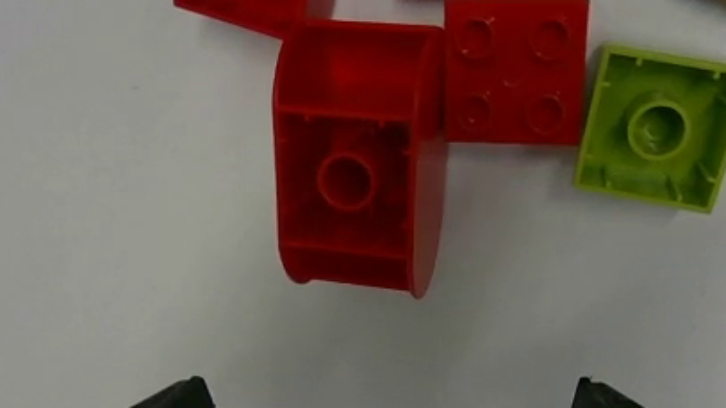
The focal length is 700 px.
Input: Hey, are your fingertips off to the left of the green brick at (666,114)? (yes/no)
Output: yes
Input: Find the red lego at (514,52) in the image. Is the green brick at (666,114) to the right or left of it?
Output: right
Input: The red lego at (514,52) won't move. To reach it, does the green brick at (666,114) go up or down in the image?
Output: up
